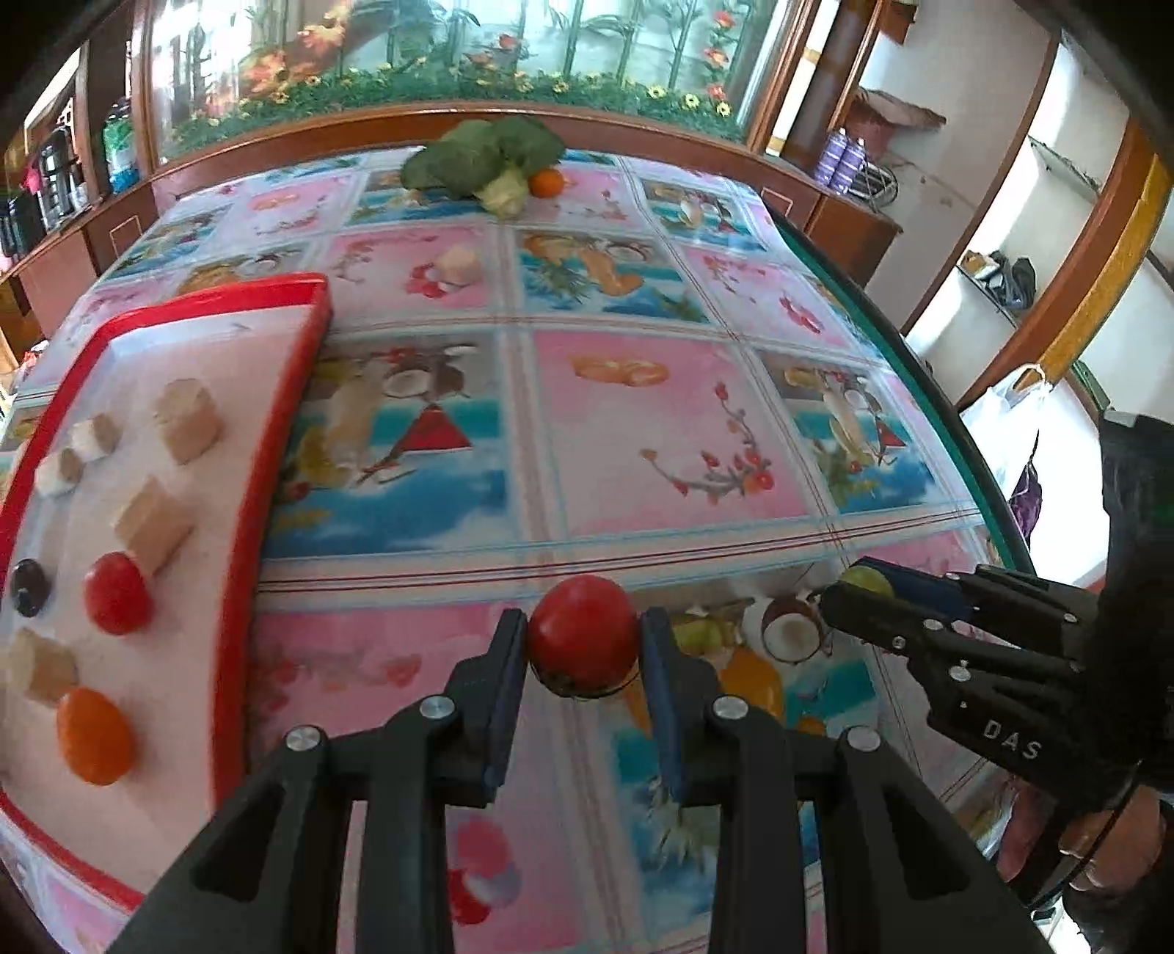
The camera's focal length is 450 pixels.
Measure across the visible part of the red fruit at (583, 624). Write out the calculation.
Physical size ≈ 3.3 cm
Edge pixels: (583, 574), (583, 698)
Apparent size = 698 - 574 = 124 px
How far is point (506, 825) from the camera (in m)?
0.11
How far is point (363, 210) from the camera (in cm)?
29.9
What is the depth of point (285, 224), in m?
0.28
